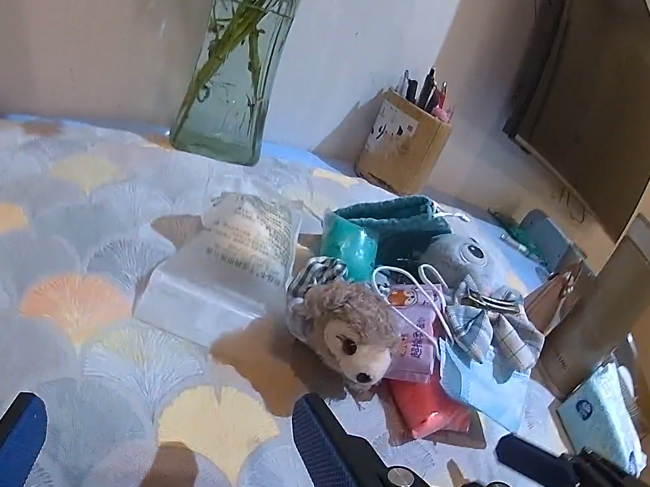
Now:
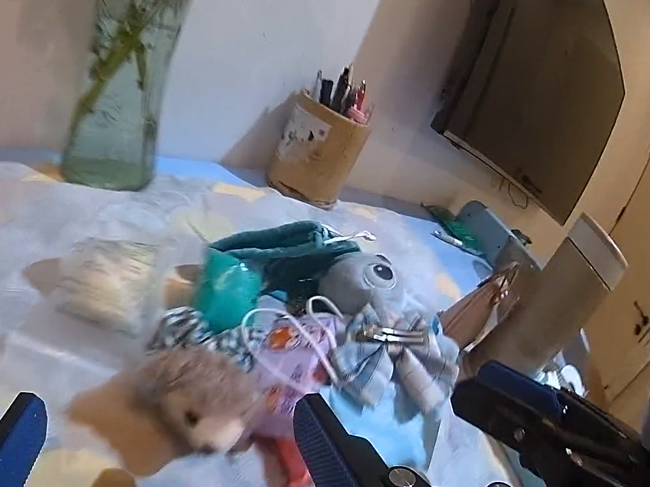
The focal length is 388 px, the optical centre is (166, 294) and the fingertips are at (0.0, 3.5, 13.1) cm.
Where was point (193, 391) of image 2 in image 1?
[356, 318]
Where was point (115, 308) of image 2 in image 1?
[262, 253]
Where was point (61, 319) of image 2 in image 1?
[207, 262]
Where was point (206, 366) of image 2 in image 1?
[365, 298]
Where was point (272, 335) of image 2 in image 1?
[391, 295]
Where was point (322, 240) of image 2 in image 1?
[432, 212]
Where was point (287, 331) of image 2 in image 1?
[403, 292]
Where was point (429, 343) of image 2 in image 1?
[520, 313]
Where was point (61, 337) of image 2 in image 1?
[206, 279]
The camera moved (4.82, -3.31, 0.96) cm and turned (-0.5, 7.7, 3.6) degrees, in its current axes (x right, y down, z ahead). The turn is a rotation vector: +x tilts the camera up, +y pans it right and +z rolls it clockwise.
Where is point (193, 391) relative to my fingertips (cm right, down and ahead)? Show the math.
Match in image 1: (356, 318)
Lens distortion: too large to triangulate
Estimated depth ≈ 14.8 cm
Right of the camera = (x - centre x) × depth / focal length = (193 - 166) × 14.8 / 388 = 1.0 cm
Down from the camera = (y - centre y) × depth / focal length = (391 - 294) × 14.8 / 388 = 3.7 cm
Offset = (right, down, depth) - fingertips = (1.0, 3.7, 14.8) - (0.0, 3.5, 13.1) = (1.0, 0.2, 1.7) cm
Between the fingers? no
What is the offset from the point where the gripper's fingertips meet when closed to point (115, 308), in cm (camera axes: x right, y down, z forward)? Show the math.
Match in image 1: (262, 253)
Lens distortion: small
Without the rotation = (262, 253) rotated by (0.5, -7.7, -3.6) degrees = (205, 246)
Parallax in x = 205 - 115 = 90 px
Pixels from centre = 205 - 166 = 39 px
Depth = (focal length × move right - pixels from centre × move ahead) / parallax = (388 × 4.82 - 39 × 0.96) / 90 = (1870.16 - 37.44) / 90 = 1832.72 / 90 = 20.4 cm
Right of the camera = (x - centre x) × depth / focal length = (115 - 166) × 20.4 / 388 = -2.7 cm
Down from the camera = (y - centre y) × depth / focal length = (308 - 294) × 20.4 / 388 = 0.7 cm
Offset = (right, down, depth) - fingertips = (-2.7, 0.7, 20.4) - (0.0, 3.5, 13.1) = (-2.7, -2.8, 7.3) cm
Between the fingers? no
